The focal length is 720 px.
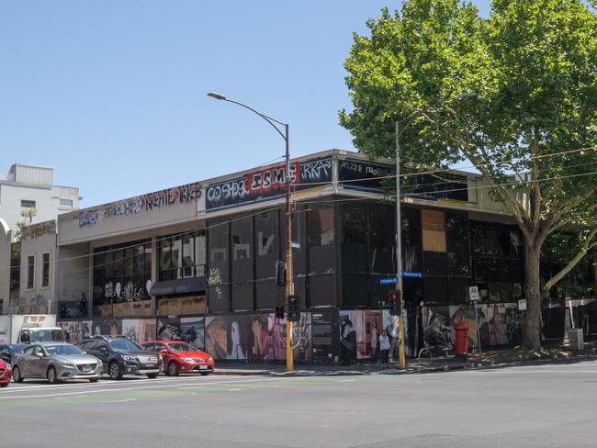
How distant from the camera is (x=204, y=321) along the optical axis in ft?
128

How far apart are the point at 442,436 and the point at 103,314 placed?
43.6 metres

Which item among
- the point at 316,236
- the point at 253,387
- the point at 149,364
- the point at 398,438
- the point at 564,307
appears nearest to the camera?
the point at 398,438

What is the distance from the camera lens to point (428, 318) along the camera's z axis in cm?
3588

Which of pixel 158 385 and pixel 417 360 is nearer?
pixel 158 385

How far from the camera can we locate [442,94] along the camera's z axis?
29594mm

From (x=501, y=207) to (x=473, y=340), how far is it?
295 inches

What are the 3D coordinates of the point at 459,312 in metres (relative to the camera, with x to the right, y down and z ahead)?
(8.43, 4.64, 37.50)

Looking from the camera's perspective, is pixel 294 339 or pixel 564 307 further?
pixel 564 307

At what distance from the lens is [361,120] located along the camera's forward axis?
106ft

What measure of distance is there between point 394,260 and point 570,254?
14.0 meters

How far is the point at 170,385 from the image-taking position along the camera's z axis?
936 inches

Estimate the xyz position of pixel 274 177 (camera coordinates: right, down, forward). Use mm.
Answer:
(-1190, -2268, 35062)

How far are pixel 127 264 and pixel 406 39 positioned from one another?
26249 mm

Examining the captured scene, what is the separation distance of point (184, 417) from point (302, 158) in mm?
21152

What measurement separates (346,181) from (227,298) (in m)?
9.89

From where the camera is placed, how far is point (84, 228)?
4859cm

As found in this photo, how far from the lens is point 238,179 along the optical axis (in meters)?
37.0

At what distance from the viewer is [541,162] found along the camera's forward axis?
100ft

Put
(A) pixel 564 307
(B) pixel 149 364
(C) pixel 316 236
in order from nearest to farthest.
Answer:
(B) pixel 149 364 → (C) pixel 316 236 → (A) pixel 564 307

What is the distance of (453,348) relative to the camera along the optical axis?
121 feet

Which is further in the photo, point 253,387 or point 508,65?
point 508,65

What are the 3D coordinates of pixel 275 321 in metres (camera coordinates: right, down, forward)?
(-1.09, 4.73, 34.69)
